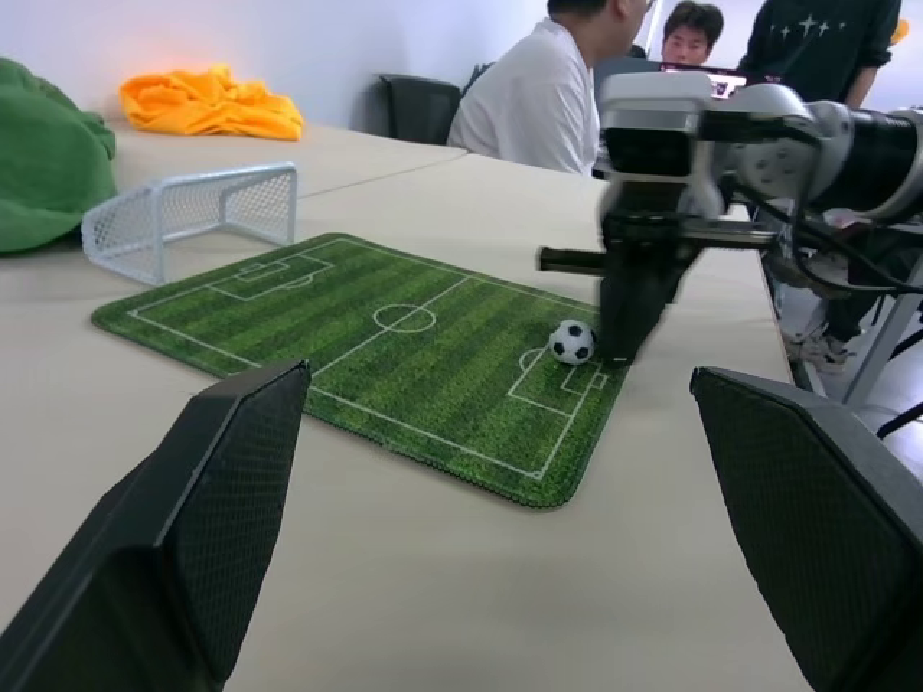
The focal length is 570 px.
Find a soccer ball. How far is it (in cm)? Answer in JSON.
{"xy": [571, 345], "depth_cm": 28.0}
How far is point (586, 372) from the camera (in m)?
0.275
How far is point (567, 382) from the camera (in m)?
0.263
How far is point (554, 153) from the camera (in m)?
1.054
